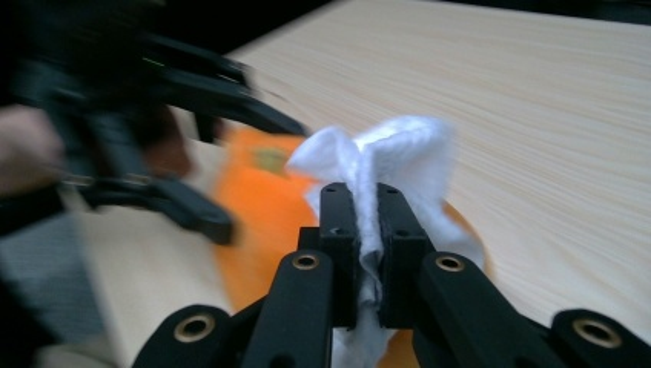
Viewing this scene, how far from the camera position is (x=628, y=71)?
32.8cm

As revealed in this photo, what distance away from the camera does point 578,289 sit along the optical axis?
19.7 cm

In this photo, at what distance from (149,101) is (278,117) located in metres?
0.069

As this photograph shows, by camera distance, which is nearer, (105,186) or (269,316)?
(269,316)

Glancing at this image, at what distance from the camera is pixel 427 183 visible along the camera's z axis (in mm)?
113

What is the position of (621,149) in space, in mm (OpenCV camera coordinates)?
(234, -27, 262)

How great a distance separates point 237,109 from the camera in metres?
0.191

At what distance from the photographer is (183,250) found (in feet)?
0.913

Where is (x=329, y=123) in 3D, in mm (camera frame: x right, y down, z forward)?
(5, -66, 364)

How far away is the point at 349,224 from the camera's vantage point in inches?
3.09

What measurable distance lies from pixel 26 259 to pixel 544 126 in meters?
1.650

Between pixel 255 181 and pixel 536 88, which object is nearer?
pixel 255 181

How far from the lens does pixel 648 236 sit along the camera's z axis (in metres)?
0.210

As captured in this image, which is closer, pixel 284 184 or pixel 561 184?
pixel 284 184

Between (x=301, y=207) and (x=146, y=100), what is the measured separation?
11.8cm

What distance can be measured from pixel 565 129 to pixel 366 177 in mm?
282

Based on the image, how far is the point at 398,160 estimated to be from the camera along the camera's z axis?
0.324ft

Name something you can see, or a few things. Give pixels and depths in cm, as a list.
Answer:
- white wipe (384, 157): 9.6 cm
